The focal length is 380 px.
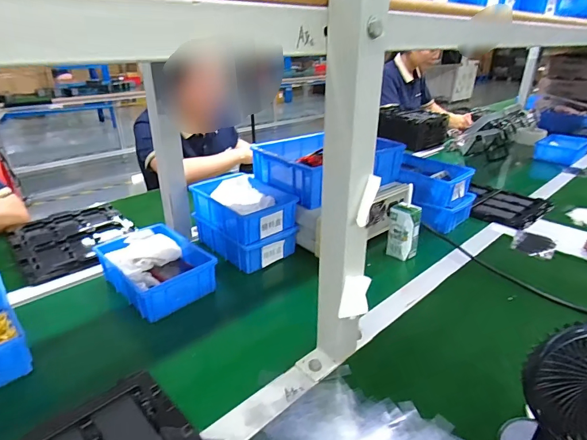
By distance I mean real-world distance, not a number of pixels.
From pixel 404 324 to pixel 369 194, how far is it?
0.908 ft

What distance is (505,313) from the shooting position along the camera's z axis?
61.7 cm

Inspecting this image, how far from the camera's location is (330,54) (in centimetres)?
36.1

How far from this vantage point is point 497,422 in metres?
0.427

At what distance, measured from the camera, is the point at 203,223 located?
77.8cm

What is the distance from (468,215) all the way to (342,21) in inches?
28.82

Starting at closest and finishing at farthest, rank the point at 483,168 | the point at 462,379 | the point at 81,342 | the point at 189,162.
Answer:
the point at 462,379 < the point at 81,342 < the point at 189,162 < the point at 483,168

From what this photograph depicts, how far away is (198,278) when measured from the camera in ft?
2.035

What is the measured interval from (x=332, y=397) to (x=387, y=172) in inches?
21.64

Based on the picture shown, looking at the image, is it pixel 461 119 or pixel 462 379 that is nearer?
pixel 462 379

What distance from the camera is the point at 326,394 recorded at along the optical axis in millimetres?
463

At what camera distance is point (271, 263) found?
74.4 cm

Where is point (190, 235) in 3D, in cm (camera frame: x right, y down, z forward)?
(-22.4, 3.3, 81.6)

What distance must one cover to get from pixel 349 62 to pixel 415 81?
197.1 cm

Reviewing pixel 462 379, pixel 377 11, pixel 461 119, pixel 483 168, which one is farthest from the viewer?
pixel 461 119

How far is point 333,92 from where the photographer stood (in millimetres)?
373

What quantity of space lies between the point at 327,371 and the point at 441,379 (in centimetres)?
14.8

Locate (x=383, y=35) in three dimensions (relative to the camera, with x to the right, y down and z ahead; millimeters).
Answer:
(83, -171, 349)

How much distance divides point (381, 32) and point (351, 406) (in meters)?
0.408

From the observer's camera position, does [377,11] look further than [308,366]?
No

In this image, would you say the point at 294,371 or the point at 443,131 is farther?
the point at 443,131

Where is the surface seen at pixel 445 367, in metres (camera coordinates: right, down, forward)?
(0.203, 0.198, 0.503)

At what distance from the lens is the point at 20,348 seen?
47.7cm
